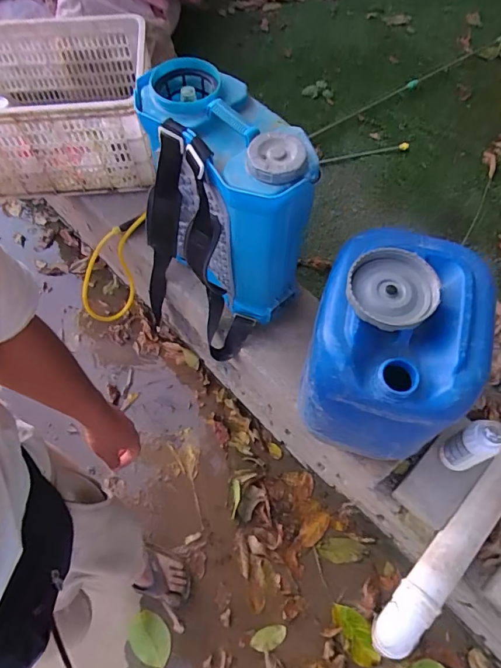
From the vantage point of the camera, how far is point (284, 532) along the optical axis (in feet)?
4.330

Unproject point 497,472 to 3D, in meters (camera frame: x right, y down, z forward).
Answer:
(0.514, 0.287, 0.949)

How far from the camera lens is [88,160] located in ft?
4.161

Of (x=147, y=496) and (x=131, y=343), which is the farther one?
(x=131, y=343)

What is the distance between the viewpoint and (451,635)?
47.69 inches

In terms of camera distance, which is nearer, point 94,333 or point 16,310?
point 16,310

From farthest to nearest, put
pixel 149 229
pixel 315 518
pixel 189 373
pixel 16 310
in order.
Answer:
1. pixel 189 373
2. pixel 315 518
3. pixel 149 229
4. pixel 16 310

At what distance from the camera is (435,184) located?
4.758 feet

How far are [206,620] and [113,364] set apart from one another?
2.802 feet

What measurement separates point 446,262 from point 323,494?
2.920ft

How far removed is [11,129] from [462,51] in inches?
65.30

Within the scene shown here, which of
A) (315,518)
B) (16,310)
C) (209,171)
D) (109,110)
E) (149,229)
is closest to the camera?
(16,310)

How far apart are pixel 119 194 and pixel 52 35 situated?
1.473 feet

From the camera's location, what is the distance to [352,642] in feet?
3.899

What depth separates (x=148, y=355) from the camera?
1.619m

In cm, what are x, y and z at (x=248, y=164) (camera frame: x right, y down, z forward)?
(-0.3, -28.3, 76.6)

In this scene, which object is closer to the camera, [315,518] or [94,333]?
[315,518]

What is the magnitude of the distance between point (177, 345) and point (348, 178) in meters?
0.797

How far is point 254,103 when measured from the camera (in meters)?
0.897

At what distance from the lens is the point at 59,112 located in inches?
44.00

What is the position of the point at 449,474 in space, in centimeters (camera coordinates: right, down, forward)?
(42.7, 30.1, 97.9)

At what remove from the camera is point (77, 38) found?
129.2cm

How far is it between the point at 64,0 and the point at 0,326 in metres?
1.366
